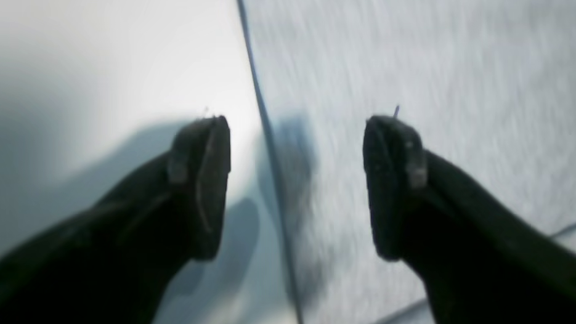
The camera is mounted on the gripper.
What depth would a depth sensor at the camera report for point (557, 119) in inches?
I'd say 8.3 inches.

Depth of point (89, 183) from the viewer in inches?
Estimated at 5.0 inches.

Need the farther of the t-shirt at (486, 92) and point (237, 236) from the camera.
the t-shirt at (486, 92)

Please tell me the depth of point (166, 323) as seen from the camera. Report lengths in inches.
It's 5.5 inches away.

